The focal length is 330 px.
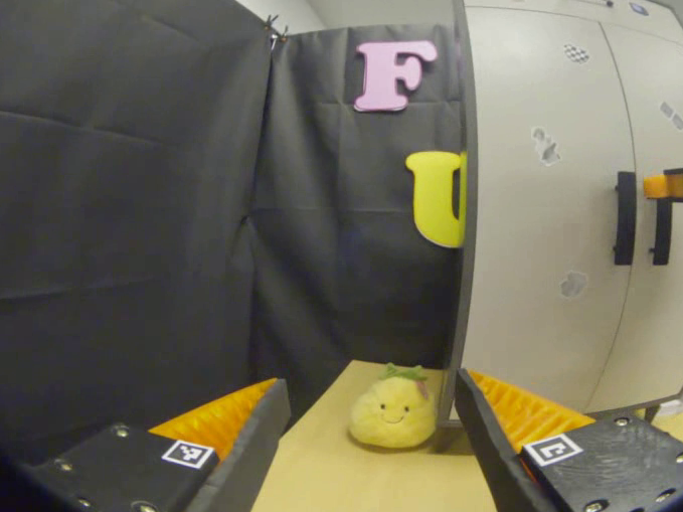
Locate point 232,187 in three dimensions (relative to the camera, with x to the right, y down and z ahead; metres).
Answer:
(-0.336, -0.229, 0.925)

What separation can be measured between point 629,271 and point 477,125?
0.353 meters

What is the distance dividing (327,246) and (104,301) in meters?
0.686

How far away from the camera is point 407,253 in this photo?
973mm

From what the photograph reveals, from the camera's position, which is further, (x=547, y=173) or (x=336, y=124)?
(x=336, y=124)

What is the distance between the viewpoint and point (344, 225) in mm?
1008

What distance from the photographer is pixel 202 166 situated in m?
0.804

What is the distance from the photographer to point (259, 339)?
3.633 ft

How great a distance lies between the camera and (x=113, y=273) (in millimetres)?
579

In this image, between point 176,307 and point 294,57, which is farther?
point 294,57

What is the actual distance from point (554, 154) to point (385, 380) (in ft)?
1.870

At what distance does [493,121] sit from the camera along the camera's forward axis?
37.8 cm

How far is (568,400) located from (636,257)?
303 millimetres

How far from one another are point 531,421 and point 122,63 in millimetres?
920

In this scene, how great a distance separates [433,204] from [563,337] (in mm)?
597

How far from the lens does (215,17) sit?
71.0 cm

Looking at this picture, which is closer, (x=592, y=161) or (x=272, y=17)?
(x=592, y=161)

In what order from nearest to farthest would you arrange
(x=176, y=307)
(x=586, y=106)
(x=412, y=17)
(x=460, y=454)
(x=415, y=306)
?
(x=586, y=106) < (x=460, y=454) < (x=176, y=307) < (x=415, y=306) < (x=412, y=17)

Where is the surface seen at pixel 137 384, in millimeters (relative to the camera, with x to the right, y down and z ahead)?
(-497, 369, 607)

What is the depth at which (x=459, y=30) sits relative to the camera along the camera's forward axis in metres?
0.366

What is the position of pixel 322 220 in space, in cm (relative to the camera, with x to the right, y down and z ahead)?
(-6.1, -12.6, 101.4)

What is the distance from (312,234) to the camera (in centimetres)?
102.0

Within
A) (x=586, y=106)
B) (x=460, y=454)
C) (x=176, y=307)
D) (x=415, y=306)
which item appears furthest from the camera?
(x=415, y=306)
